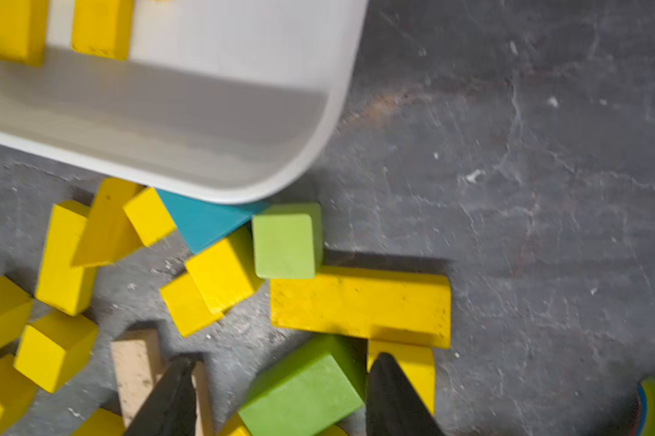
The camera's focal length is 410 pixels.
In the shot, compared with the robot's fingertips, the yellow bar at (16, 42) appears higher.
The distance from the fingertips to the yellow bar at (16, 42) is 25 centimetres.
